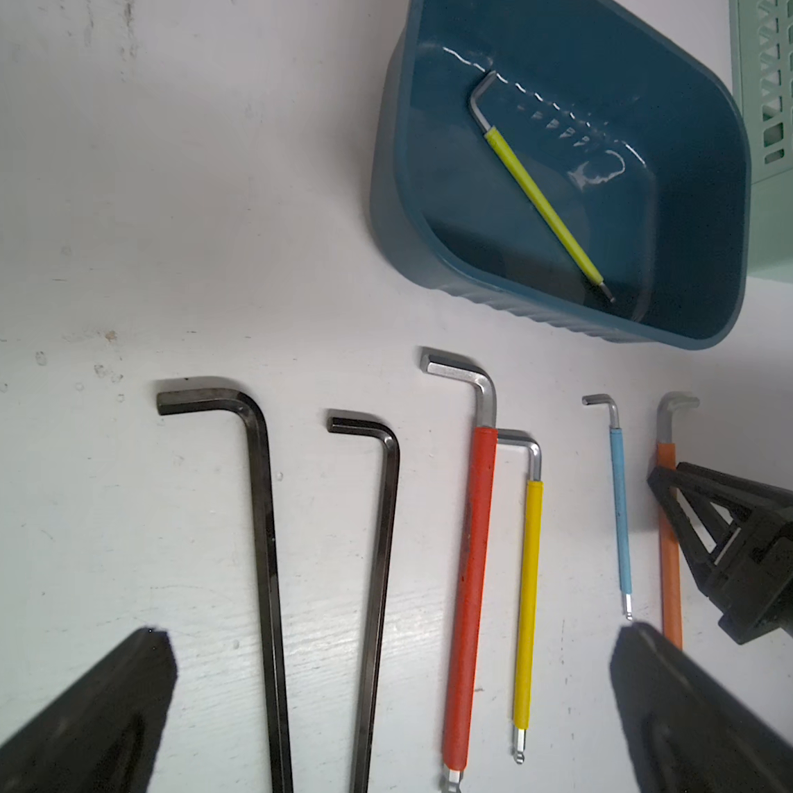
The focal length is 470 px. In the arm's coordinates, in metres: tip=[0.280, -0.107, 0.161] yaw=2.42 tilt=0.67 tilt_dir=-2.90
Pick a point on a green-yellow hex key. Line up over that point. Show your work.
Green-yellow hex key: pixel (494, 138)
Where the gripper would land: (271, 512)
Offset right in the picture ≈ 0.130 m
Offset up in the picture ≈ 0.204 m
Picture right, in the arm's axes = (cos(yaw), sin(yaw)) = (cos(2.42), sin(2.42)) = (-0.751, 0.661)
Picture up, in the arm's axes = (-sin(yaw), cos(yaw)) = (-0.661, -0.751)
Move = offset right · picture right + offset up · picture up = 0.130 · (-0.751, 0.661) + 0.204 · (-0.661, -0.751) = (-0.232, -0.067) m
Target = tip + move = (0.280, -0.107) + (-0.232, -0.067) = (0.048, -0.174) m
Distance to move = √((-0.232)² + (-0.067)²) = 0.241 m
Lined up before moving (within 0.02 m)? 0.241 ≥ 0.02, so no
